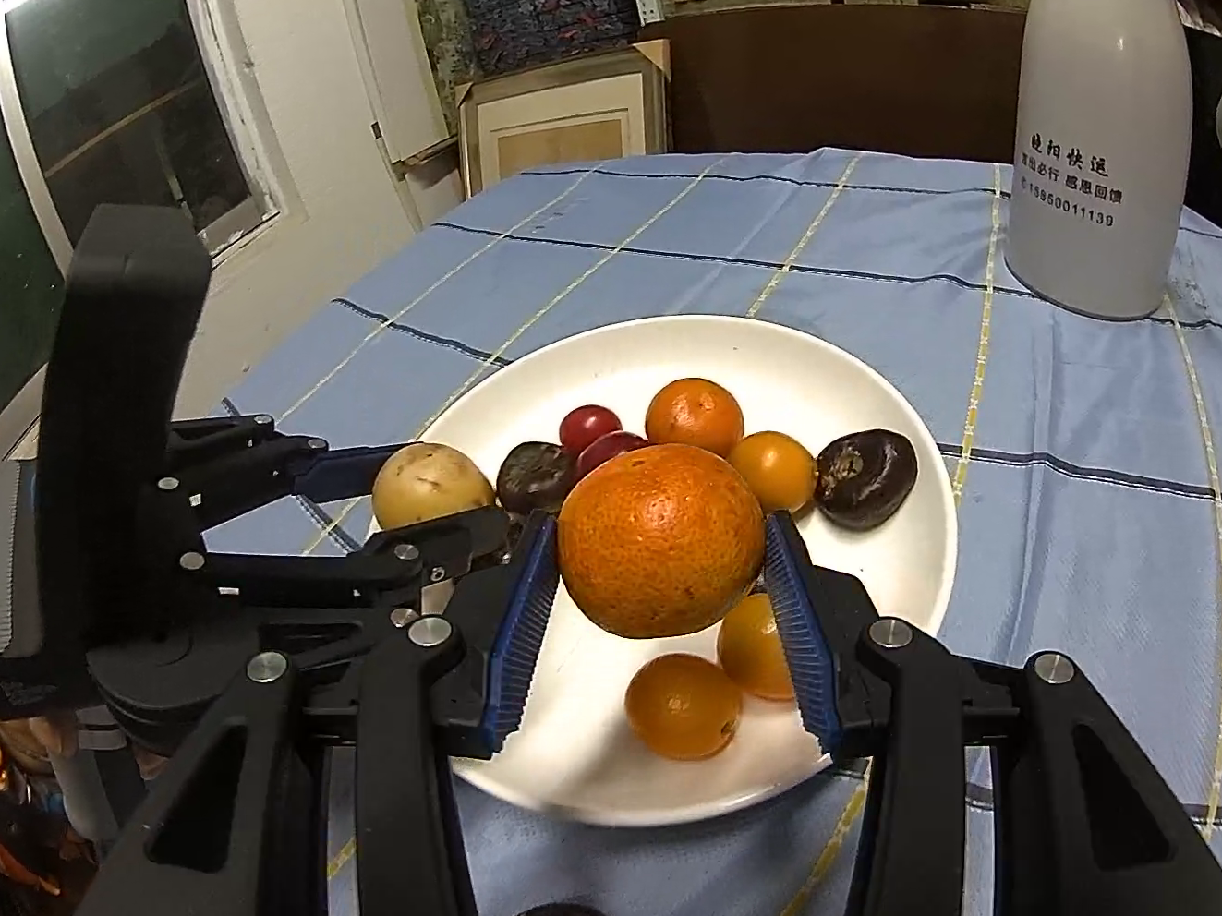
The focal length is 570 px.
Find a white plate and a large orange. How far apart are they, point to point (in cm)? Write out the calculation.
White plate: pixel (574, 758), depth ≈ 17.0 cm
Large orange: pixel (661, 528), depth ≈ 10.6 cm
Gap in the image plane ≈ 11.2 cm
Depth gap = 17.0 − 10.6 = 6.4 cm
Distance = √(gap in the image plane² + depth gap²) = √(11.2² + 6.4²) = 12.9 cm
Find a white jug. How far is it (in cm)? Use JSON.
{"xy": [1103, 137], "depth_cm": 24.4}
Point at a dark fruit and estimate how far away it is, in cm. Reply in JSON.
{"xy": [867, 470], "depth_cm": 22.0}
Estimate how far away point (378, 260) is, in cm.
137.8
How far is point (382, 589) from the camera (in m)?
0.12
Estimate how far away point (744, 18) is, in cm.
100.6
